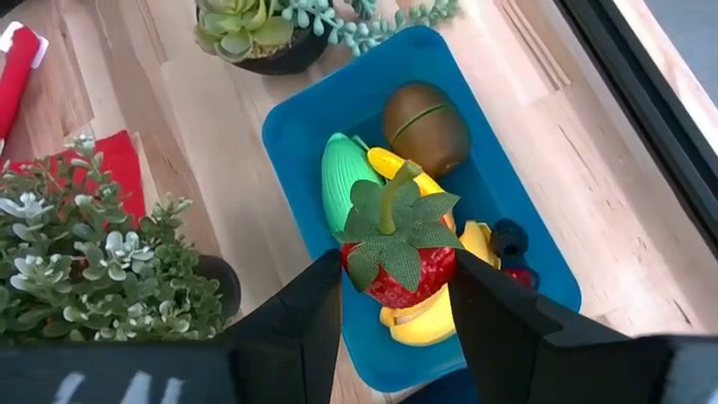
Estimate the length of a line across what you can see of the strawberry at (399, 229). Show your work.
Real size ≈ 3.5 cm
Edges: (390, 181), (414, 304)
Apparent size = √((414 − 390)² + (304 − 181)²) = 125 px
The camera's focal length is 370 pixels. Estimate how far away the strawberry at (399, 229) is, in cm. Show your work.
Depth = focal length × real size ÷ apparent size = 370 × 3.5 ÷ 125 = 10.4 cm
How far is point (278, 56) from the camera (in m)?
0.255
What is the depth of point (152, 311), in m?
0.156
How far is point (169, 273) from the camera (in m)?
0.169
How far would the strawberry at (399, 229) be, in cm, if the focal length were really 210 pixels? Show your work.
Depth = focal length × real size ÷ apparent size = 210 × 3.5 ÷ 125 = 5.9 cm
